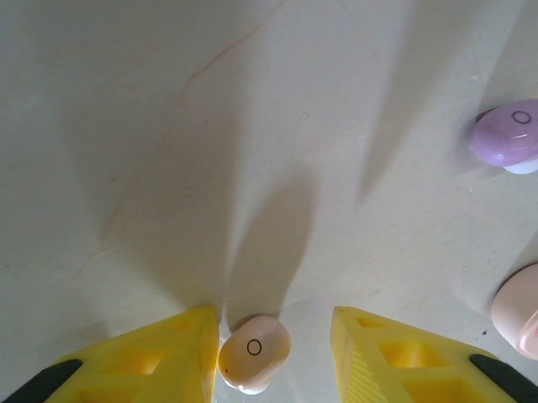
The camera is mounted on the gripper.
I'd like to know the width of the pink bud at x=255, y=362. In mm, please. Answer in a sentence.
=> The pink bud at x=255, y=362 is approximately 16 mm in width.
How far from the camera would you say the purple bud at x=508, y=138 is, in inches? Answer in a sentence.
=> The camera is separated from the purple bud at x=508, y=138 by 3.1 in.
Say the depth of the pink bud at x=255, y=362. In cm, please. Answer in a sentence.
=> Seen from the camera, the pink bud at x=255, y=362 lies at a depth of 8.9 cm.
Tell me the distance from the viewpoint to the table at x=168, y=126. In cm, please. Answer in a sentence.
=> The table at x=168, y=126 is at a depth of 6.4 cm.
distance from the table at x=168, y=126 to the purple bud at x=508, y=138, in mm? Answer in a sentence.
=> The table at x=168, y=126 and the purple bud at x=508, y=138 sit about 79 mm from each other.
